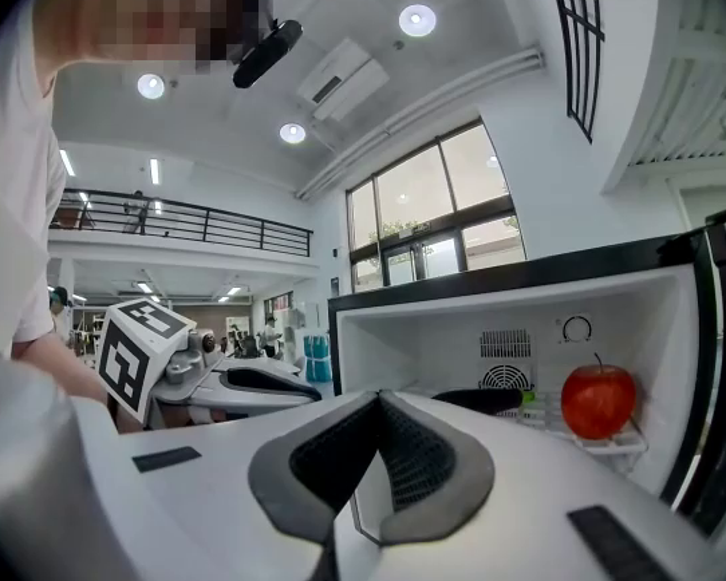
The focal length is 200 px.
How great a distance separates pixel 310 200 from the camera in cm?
533.3

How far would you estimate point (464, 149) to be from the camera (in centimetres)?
294.8

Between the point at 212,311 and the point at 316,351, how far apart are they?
4.31 metres

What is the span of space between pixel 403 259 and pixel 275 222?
310.4cm

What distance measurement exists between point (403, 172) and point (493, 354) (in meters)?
4.41

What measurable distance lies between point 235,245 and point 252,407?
4696 mm

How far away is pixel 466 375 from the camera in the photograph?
0.34 meters

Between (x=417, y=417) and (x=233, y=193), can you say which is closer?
(x=417, y=417)

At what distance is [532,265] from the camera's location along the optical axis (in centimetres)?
12.2

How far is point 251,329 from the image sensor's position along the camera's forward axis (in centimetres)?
601.6

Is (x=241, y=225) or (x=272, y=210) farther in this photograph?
(x=272, y=210)

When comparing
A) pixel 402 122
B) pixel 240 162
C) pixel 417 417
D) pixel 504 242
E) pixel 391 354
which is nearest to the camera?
pixel 417 417

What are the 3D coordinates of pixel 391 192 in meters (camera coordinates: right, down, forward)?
(0.586, -2.087, 4.002)

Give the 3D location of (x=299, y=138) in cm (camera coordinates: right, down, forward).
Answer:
(-136.0, -312.9, 355.9)

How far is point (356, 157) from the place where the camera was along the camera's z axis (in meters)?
3.95

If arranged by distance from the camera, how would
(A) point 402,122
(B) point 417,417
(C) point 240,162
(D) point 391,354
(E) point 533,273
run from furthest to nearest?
(C) point 240,162, (A) point 402,122, (D) point 391,354, (E) point 533,273, (B) point 417,417

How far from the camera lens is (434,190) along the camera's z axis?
3329 mm

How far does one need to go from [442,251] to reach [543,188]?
1825mm

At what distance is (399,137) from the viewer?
341.2 cm

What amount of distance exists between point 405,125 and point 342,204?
2.26 metres

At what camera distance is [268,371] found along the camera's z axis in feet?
0.60

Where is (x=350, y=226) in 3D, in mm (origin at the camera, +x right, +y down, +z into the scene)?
(-313, -1513, 4703)

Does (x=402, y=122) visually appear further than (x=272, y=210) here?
No
